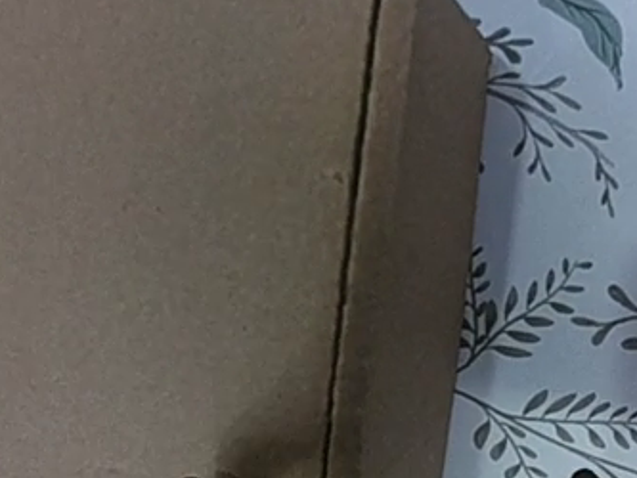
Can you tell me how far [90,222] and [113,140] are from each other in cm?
1.5

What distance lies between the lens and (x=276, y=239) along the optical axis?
0.318 ft

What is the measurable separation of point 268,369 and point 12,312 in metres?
0.062

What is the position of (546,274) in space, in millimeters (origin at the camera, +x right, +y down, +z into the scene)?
(50, 8, 138)

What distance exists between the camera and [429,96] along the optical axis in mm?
101

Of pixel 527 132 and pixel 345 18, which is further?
pixel 527 132

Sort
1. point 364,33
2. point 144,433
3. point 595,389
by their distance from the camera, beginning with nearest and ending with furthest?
point 364,33 < point 144,433 < point 595,389

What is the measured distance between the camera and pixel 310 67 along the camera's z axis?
0.094 meters

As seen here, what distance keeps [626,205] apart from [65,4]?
123 millimetres

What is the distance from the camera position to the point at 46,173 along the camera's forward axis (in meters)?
0.119

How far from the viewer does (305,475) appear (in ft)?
0.315

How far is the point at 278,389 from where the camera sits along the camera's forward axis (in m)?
0.098

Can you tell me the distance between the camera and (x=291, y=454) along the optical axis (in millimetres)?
97

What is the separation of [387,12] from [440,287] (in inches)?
2.18

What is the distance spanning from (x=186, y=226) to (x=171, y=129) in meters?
0.016

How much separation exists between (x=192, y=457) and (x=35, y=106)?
0.240 feet

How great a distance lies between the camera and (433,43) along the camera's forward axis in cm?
9.8

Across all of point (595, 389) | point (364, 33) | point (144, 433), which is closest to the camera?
point (364, 33)

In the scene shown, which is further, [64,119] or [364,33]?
[64,119]

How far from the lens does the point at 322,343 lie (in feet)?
0.308

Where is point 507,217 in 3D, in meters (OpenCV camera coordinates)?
(0.042, -0.005, 0.141)

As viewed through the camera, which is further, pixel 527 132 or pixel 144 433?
pixel 527 132

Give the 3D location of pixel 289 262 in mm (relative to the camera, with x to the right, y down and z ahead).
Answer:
(-4, 4, 96)
